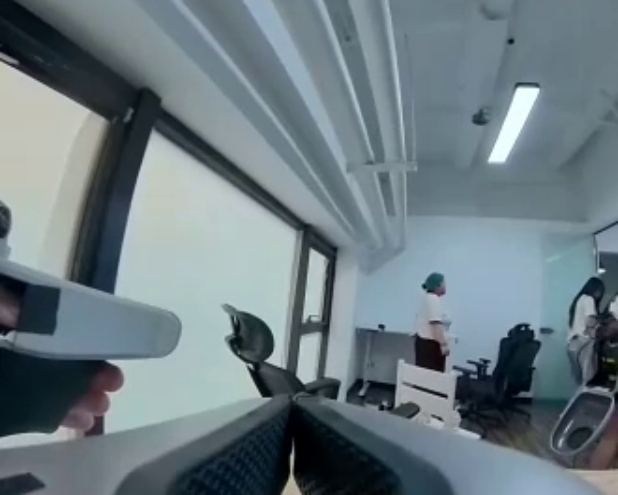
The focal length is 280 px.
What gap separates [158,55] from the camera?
662 millimetres

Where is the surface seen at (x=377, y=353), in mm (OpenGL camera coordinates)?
(919, -1414, -3557)

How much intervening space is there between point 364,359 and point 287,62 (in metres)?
3.447

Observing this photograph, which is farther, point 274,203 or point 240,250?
point 274,203

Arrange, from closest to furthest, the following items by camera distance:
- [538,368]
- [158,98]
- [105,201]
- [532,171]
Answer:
[105,201]
[158,98]
[538,368]
[532,171]

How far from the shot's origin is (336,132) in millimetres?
1326

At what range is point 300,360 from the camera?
2.394 metres

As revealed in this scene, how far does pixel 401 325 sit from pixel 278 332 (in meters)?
2.151

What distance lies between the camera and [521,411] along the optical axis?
8.170 ft

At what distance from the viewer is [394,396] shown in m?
3.141

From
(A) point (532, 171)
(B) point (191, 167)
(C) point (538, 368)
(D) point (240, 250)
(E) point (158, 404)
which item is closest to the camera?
(E) point (158, 404)

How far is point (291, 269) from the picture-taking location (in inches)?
84.60

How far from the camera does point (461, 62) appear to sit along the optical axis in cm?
207.4

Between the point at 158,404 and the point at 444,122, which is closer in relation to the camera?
the point at 158,404

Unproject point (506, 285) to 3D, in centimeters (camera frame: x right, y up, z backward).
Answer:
(258.6, -49.7, -322.4)

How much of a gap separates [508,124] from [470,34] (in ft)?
2.749

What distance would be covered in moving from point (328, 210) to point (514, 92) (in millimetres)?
1760

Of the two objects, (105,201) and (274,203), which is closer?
(105,201)

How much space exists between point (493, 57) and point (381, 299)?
300.7 centimetres

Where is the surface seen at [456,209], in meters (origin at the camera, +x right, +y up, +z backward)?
(2.058, 0.538, -3.654)

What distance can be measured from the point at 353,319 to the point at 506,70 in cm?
295.3

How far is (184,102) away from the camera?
879 mm

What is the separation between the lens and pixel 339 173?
1.765 m
